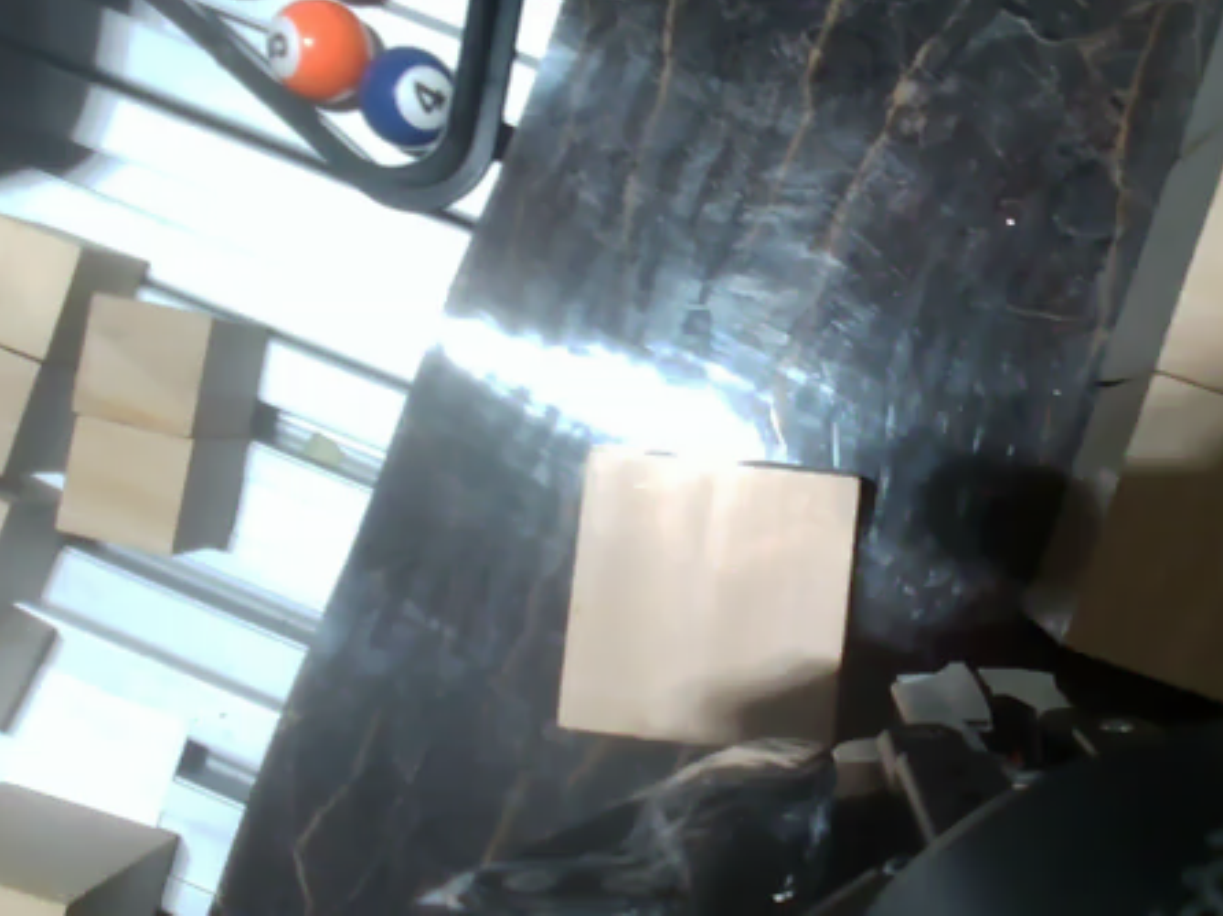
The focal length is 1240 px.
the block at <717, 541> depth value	10.3in
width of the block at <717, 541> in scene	2.3in
